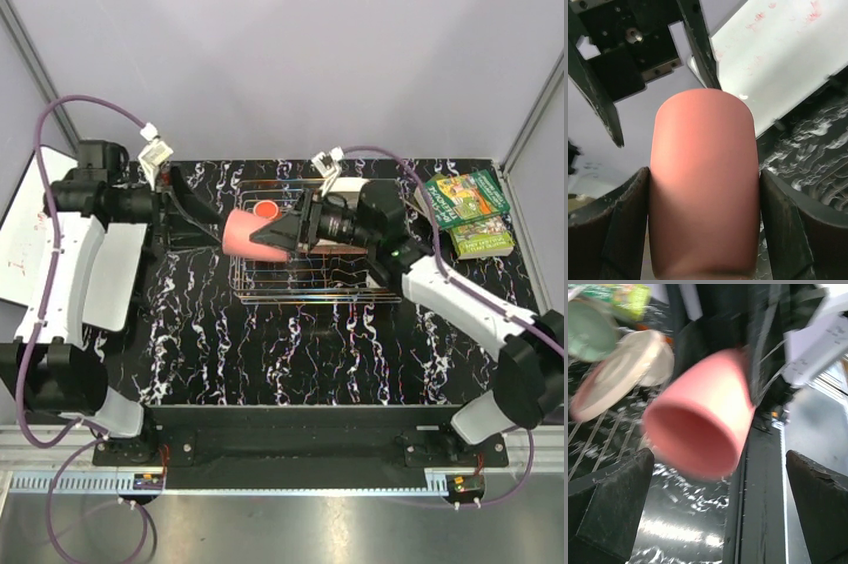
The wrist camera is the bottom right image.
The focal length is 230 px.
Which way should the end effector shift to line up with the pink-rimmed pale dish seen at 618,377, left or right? From what I can see, left.
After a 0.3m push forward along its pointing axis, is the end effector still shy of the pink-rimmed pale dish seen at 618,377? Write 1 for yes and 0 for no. 0
